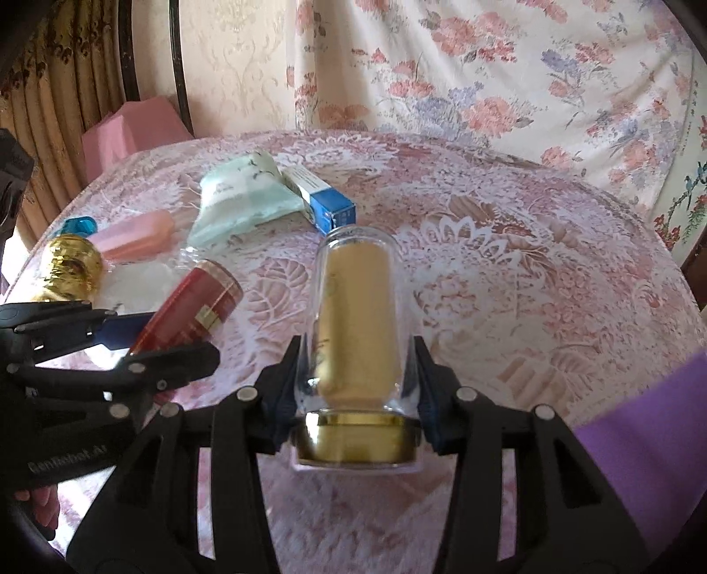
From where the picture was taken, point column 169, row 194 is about 11.9 inches away.
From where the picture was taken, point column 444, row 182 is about 11.8 inches away.
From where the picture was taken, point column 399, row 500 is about 3.8 inches away.
